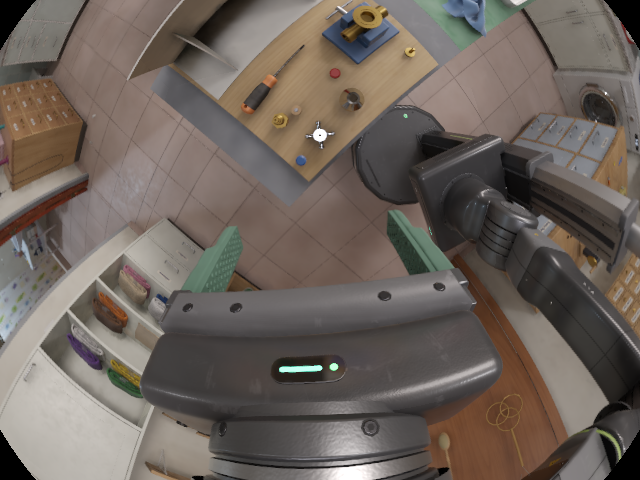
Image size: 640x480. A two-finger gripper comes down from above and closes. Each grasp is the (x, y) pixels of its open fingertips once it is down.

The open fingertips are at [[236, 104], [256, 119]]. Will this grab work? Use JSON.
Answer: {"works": false, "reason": "off_balance"}

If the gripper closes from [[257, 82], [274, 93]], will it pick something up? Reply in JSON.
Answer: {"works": true}

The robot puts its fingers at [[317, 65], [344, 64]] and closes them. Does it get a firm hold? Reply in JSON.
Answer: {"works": false, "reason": "misses"}

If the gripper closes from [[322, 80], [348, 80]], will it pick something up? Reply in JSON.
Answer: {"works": false, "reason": "slips"}

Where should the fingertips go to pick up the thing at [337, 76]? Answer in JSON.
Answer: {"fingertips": [[324, 73], [345, 74]]}

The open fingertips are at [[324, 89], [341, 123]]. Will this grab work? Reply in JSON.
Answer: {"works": false, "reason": "misses"}

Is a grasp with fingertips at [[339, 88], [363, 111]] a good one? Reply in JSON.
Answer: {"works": true}

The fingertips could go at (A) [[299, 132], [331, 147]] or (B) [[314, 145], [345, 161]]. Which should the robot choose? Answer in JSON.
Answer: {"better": "A", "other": "slips"}

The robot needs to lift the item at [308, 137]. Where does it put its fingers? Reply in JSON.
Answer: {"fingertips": [[307, 128], [335, 141]]}

